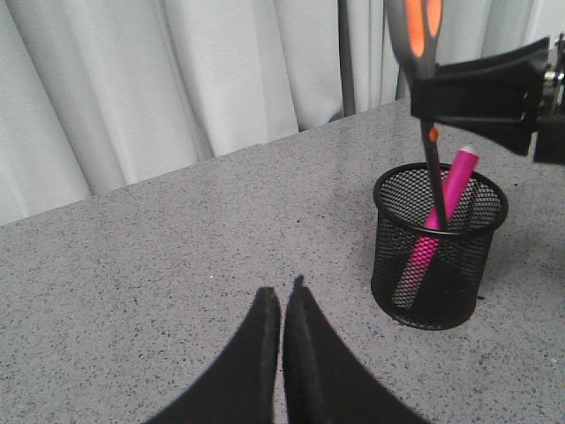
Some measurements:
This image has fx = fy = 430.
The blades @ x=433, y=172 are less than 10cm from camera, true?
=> No
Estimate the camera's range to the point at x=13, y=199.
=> Approximately 45.8cm
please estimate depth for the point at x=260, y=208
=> Approximately 46.9cm
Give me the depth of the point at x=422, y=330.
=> Approximately 32.6cm
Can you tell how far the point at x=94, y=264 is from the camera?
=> Approximately 40.7cm
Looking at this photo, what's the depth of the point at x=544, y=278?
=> Approximately 36.2cm
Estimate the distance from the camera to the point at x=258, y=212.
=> Approximately 46.2cm
